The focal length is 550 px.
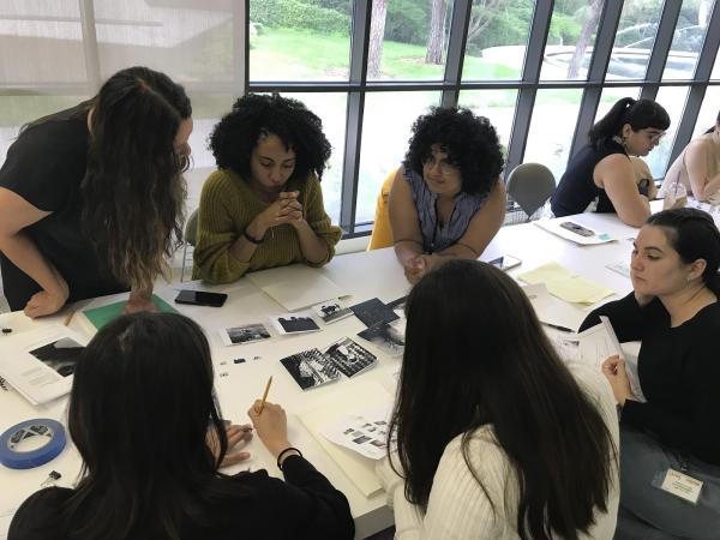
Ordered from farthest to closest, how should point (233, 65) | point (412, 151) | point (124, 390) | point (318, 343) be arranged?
point (233, 65) > point (412, 151) > point (318, 343) > point (124, 390)

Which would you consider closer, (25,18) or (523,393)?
(523,393)

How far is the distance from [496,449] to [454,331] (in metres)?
0.20

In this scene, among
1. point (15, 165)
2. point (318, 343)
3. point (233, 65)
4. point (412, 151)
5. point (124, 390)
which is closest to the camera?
point (124, 390)

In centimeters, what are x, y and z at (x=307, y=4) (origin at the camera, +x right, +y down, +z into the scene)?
(-32, -163, 340)

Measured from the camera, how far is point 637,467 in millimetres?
1501

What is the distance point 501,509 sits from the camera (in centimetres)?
89

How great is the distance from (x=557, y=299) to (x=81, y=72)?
2.36m

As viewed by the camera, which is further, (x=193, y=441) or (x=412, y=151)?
(x=412, y=151)

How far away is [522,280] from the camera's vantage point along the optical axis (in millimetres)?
2338

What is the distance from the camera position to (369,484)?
1232 mm

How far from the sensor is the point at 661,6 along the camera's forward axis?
512 cm

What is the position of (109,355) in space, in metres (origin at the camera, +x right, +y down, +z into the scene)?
(-0.37, 0.13, 0.82)

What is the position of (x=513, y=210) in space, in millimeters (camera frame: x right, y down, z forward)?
(1286, -499, 4648)

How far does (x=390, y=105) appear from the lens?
4012 millimetres

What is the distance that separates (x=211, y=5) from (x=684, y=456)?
8.95 feet

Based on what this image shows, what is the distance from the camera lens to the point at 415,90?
155 inches

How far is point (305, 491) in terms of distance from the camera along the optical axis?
1077 mm

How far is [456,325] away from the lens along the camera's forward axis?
36.8 inches

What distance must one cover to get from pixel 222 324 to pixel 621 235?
6.96ft

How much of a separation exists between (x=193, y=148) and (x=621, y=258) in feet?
7.42

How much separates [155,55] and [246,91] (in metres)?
0.53

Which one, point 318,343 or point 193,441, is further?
point 318,343
